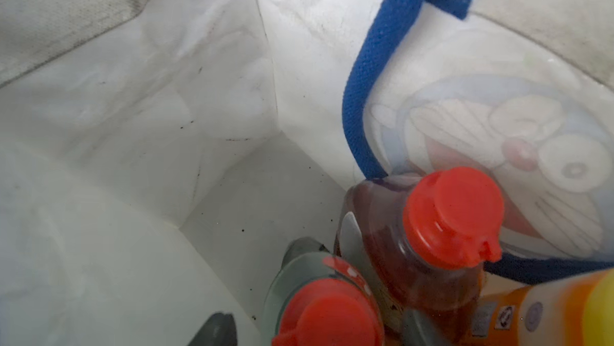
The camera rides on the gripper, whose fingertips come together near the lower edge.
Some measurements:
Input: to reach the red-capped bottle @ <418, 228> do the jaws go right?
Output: yep
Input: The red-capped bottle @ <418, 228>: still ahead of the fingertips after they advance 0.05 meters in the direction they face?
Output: nope
